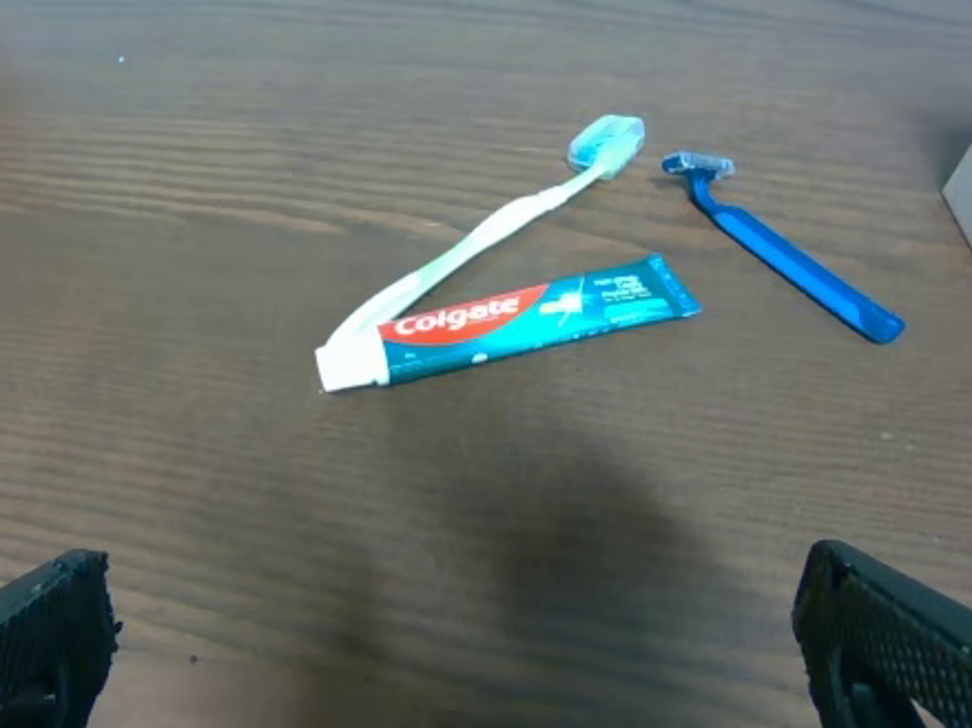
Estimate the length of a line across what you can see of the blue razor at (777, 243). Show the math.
Physical size ~ 11.3 cm
Endpoints: (679, 152), (884, 342)
Size in pixels = sqrt((884 - 679)**2 + (342 - 152)**2) = 280 px
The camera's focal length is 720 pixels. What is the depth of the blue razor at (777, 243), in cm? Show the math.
Depth = focal length * physical size / size in pixels = 720 * 11.3 / 280 = 29.1 cm
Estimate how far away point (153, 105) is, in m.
0.40
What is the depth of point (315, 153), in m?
0.36
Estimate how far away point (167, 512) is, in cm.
23.6
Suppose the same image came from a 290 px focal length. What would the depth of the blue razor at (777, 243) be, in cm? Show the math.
Depth = focal length * physical size / size in pixels = 290 * 11.3 / 280 = 11.7 cm
